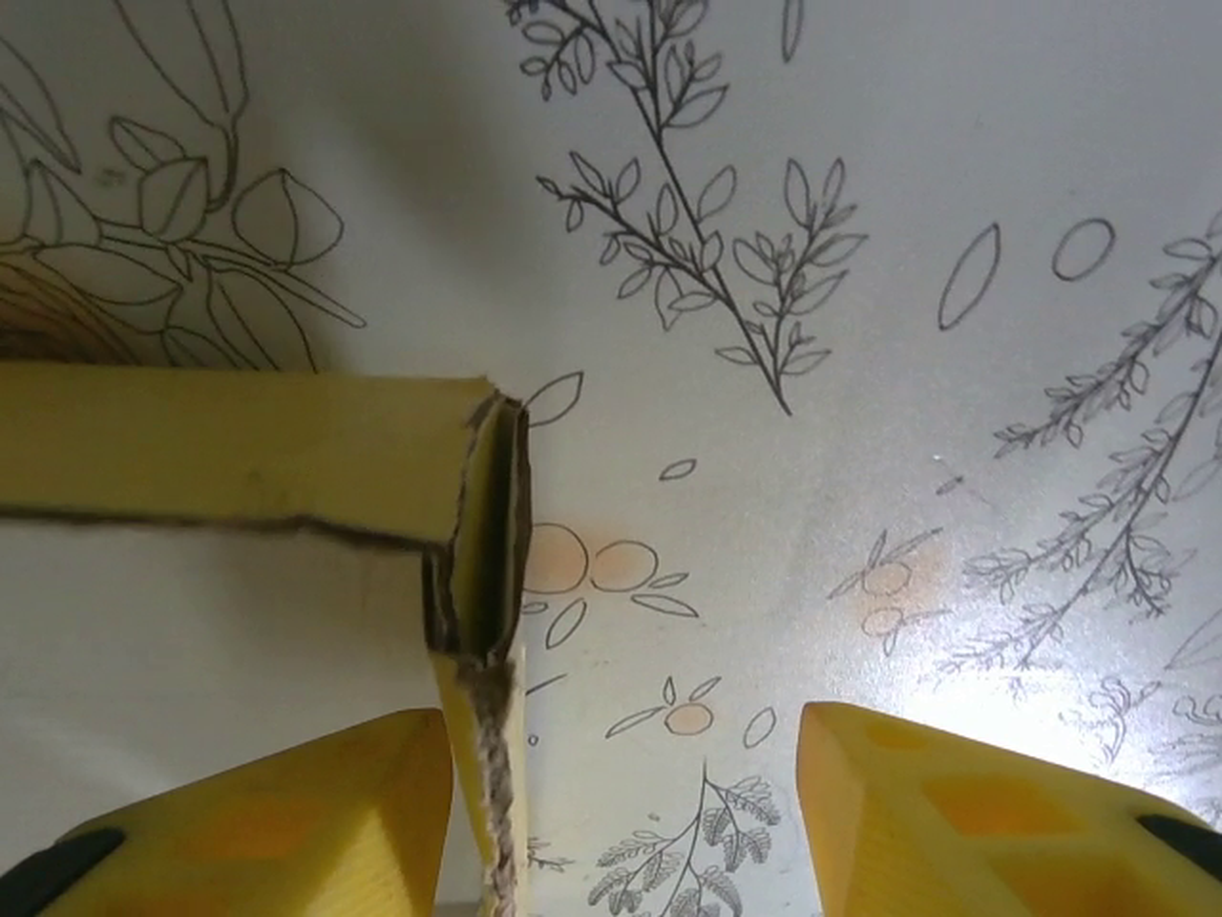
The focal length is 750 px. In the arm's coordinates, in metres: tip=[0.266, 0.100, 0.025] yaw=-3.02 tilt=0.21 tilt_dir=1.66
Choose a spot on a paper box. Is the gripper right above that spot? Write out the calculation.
Paper box: at (413, 467)
Spot straight below the gripper: (624, 636)
Gap right in the picture: about -0.021 m
Gap up in the picture: about 0.040 m
Picture right, in the arm's axes = (cos(yaw), sin(yaw)) = (cos(-3.02), sin(-3.02)) = (-0.993, -0.121)
Picture up, in the arm's axes = (-sin(yaw), cos(yaw)) = (0.121, -0.993)
Move = gap right * picture right + gap up * picture up = -0.021 * (-0.993, -0.121) + 0.040 * (0.121, -0.993) = (0.026, -0.037) m
Target = tip + move = (0.266, 0.100) + (0.026, -0.037) = (0.292, 0.063) m
Distance to move = sqrt(0.026^2 + (-0.037)^2) = 0.045 m
Lined up (within 0.02 m)? 0.045 >= 0.02, so no
